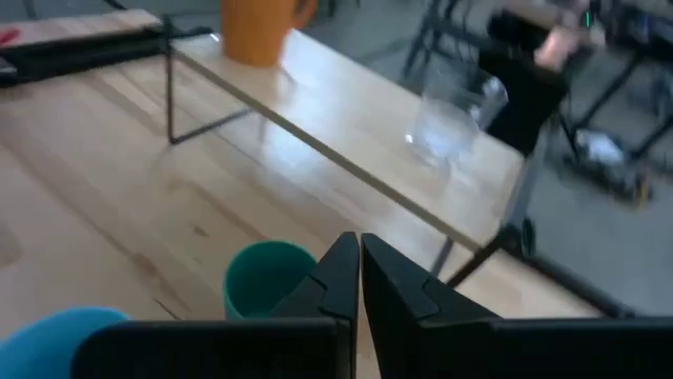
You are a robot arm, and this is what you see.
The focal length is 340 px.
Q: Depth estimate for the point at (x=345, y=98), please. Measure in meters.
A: It's 0.408 m away.
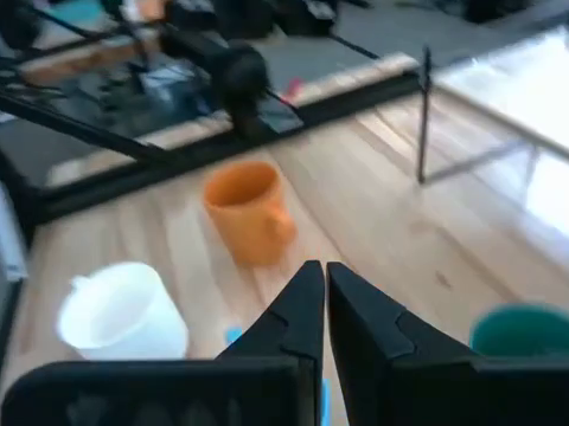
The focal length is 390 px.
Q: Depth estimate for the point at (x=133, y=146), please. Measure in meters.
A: It's 0.576 m away.
